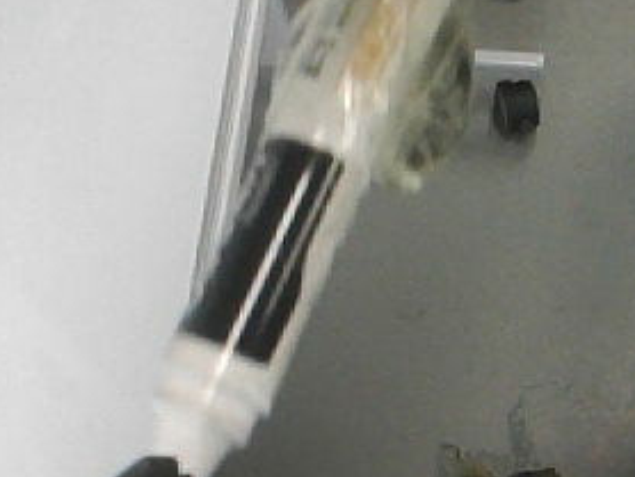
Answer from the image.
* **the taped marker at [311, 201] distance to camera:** 14 centimetres
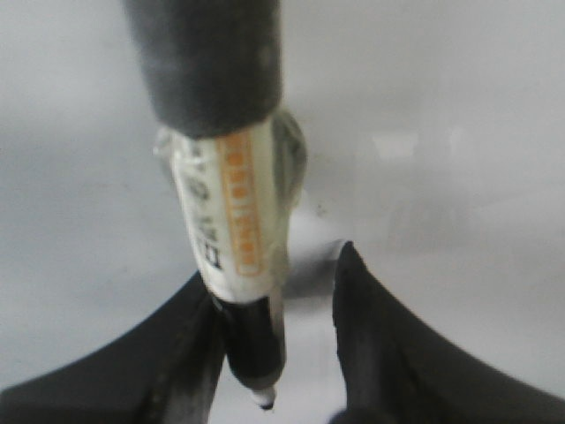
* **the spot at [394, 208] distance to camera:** 11 centimetres
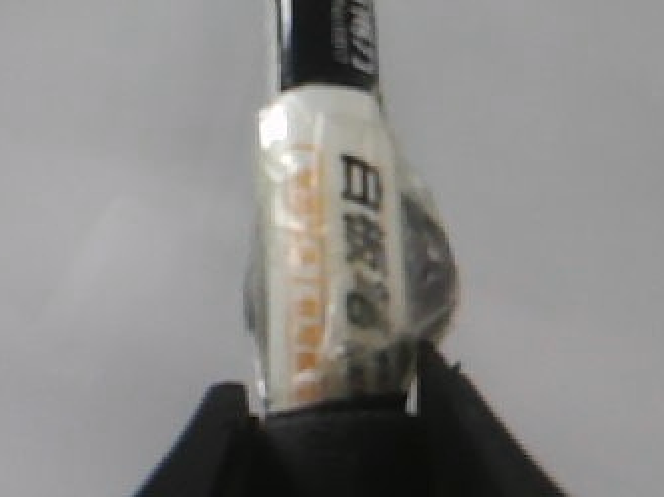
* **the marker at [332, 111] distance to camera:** 12 centimetres
